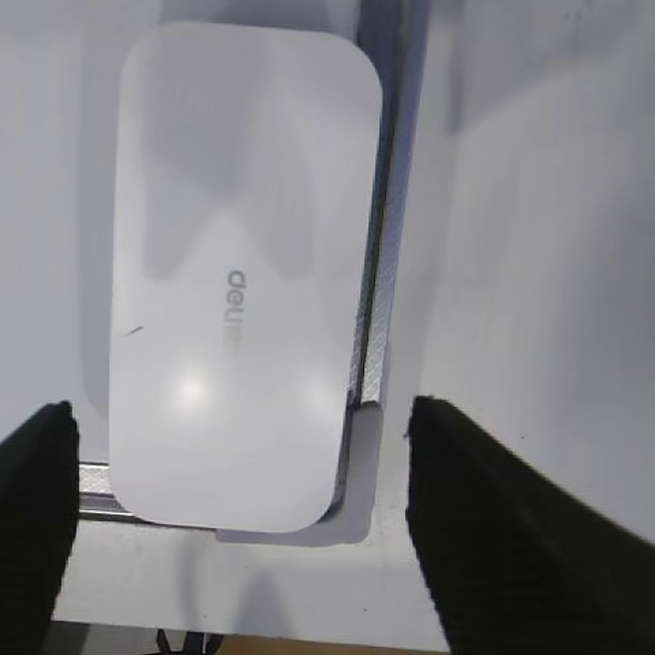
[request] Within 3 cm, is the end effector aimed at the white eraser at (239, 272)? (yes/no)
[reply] Yes
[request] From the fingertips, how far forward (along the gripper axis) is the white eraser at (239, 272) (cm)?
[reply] Looks like 4.9 cm.
